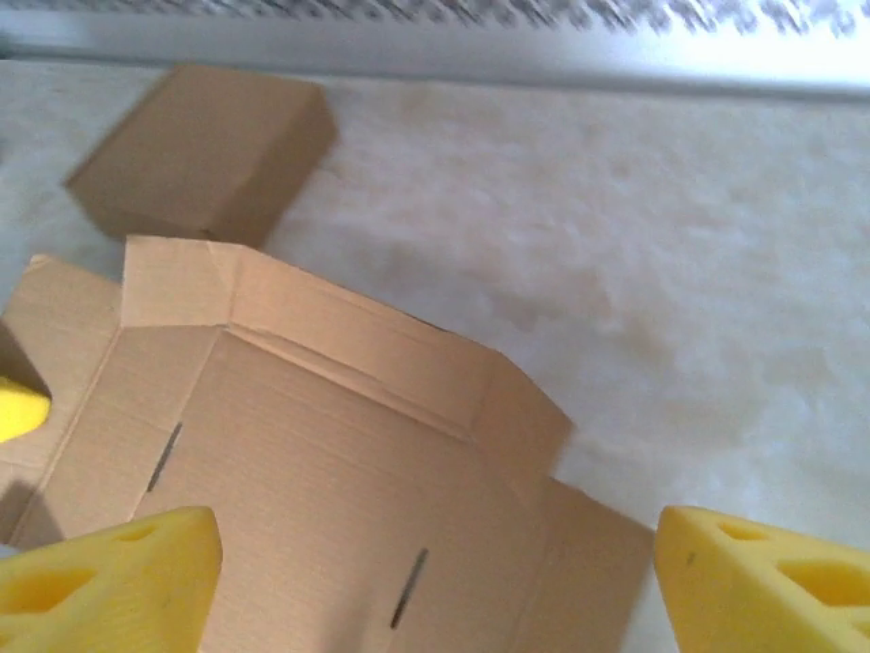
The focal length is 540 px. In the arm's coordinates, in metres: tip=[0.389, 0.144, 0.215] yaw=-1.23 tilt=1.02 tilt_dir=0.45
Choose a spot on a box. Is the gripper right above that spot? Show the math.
Box: at (219, 148)
Spot straight below the gripper: (506, 617)
Gap right in the picture ≈ -0.185 m
Gap up in the picture ≈ 0.307 m
Picture right, in the arm's axes = (cos(yaw), sin(yaw)) = (cos(-1.23), sin(-1.23)) = (0.334, -0.942)
Picture up, in the arm's axes = (-sin(yaw), cos(yaw)) = (0.942, 0.334)
Move = gap right × picture right + gap up × picture up = -0.185 × (0.334, -0.942) + 0.307 × (0.942, 0.334) = (0.227, 0.277) m
New position = tip + move = (0.389, 0.144) + (0.227, 0.277) = (0.616, 0.421) m
Distance to move = √(0.227² + 0.277²) = 0.358 m
Lined up (within 0.02 m)? 0.358 ≥ 0.02, so no
